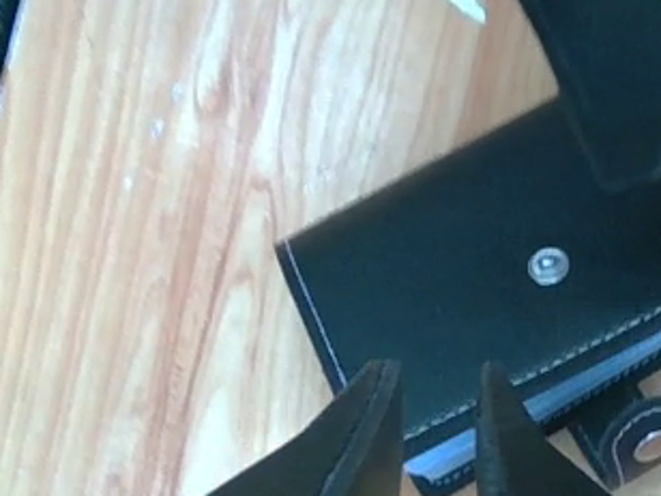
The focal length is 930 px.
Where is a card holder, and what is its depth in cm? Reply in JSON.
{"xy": [524, 269], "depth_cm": 20.4}
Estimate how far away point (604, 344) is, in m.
0.193
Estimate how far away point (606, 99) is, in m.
0.152
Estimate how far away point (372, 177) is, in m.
0.246
